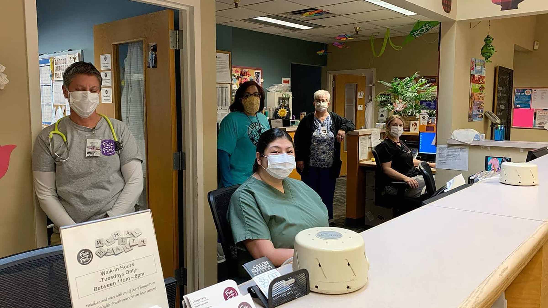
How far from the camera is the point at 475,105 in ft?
15.2

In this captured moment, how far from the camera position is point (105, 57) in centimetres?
289

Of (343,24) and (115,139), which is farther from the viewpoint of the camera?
(343,24)

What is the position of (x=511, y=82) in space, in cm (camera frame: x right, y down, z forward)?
(322, -98, 586)

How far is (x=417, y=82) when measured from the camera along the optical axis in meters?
7.18

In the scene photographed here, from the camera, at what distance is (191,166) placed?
243cm

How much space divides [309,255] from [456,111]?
3.80m

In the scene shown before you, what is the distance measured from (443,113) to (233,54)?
3627mm

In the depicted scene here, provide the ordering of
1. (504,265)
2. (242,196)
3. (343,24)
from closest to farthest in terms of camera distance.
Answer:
(504,265), (242,196), (343,24)

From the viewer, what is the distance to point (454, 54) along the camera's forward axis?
410 cm

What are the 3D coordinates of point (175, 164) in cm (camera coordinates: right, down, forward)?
(-57, 6, 248)

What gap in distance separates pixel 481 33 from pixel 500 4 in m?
0.80

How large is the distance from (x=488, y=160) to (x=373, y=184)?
1.10 metres

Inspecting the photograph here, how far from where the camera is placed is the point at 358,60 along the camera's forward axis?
8156 millimetres

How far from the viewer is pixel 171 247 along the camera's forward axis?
2553 mm

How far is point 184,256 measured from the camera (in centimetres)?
254

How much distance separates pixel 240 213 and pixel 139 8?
5.65 ft

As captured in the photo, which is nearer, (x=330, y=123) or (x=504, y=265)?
(x=504, y=265)

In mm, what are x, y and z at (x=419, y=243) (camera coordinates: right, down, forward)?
(377, 232, 1116)

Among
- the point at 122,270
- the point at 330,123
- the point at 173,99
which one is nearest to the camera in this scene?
the point at 122,270

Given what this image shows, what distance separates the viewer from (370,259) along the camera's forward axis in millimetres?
1013

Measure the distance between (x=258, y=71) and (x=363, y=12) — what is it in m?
2.21

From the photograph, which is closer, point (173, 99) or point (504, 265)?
point (504, 265)
